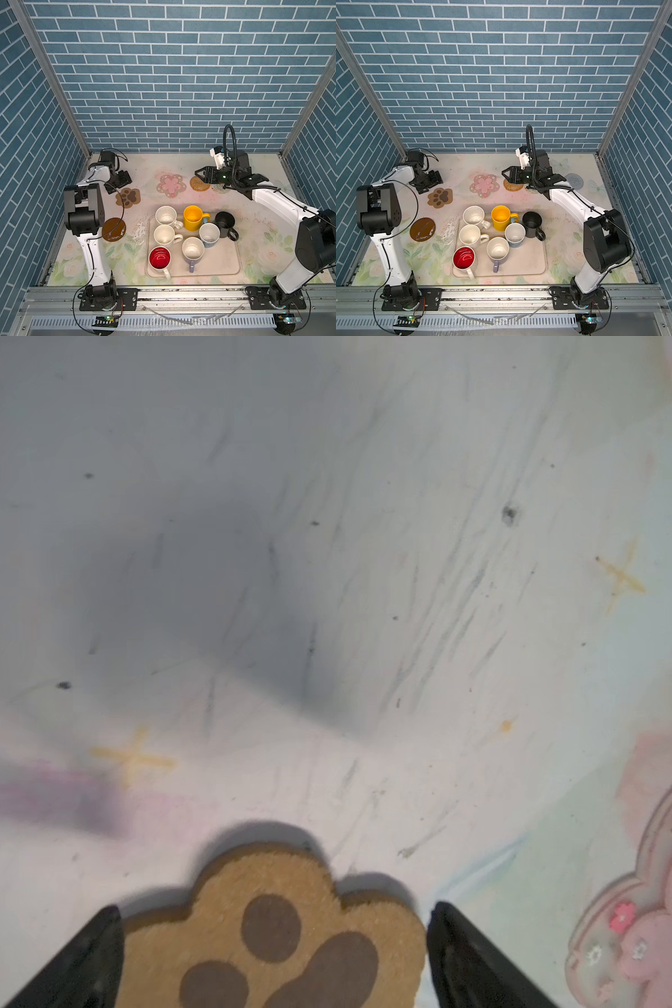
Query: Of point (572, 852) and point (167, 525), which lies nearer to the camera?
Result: point (167, 525)
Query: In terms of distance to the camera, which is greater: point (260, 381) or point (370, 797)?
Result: point (370, 797)
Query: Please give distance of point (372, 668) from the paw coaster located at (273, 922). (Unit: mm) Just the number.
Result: 87
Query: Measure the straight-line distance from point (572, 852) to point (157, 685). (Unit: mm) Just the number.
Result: 187
